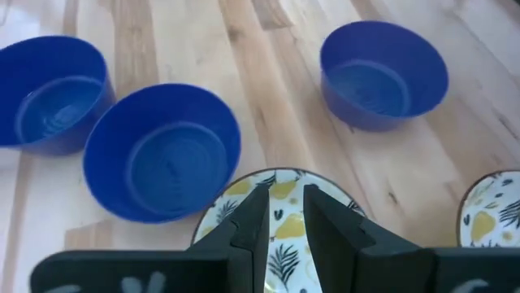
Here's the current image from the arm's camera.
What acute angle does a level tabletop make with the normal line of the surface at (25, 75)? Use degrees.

roughly 14 deg

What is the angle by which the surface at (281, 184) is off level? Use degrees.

roughly 66 deg

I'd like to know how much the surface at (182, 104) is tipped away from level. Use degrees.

roughly 65 deg

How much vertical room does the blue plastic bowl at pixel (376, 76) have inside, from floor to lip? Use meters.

roughly 0.042 m

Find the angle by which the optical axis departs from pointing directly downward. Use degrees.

roughly 27 deg

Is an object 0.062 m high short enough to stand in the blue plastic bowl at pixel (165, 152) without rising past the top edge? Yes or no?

no

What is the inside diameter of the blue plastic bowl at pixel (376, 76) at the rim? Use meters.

roughly 0.110 m

